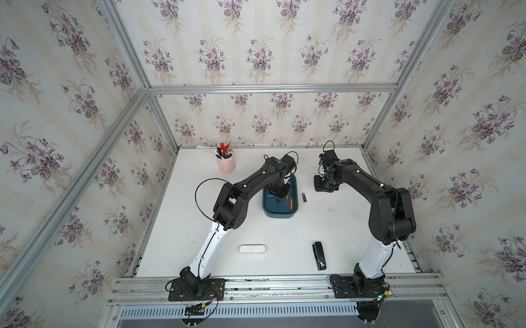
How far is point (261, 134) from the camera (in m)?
1.210
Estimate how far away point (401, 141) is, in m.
0.998
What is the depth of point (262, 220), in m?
0.929
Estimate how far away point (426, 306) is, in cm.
72.1
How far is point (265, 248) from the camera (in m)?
0.826
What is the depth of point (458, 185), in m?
0.723
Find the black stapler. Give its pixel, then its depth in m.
(319, 252), 0.807 m
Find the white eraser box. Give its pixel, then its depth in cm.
(249, 249), 80.9 cm
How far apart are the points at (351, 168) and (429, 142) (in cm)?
45.5
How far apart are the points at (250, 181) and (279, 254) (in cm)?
38.3
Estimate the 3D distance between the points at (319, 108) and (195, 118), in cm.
68.1
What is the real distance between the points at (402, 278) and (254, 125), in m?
0.979
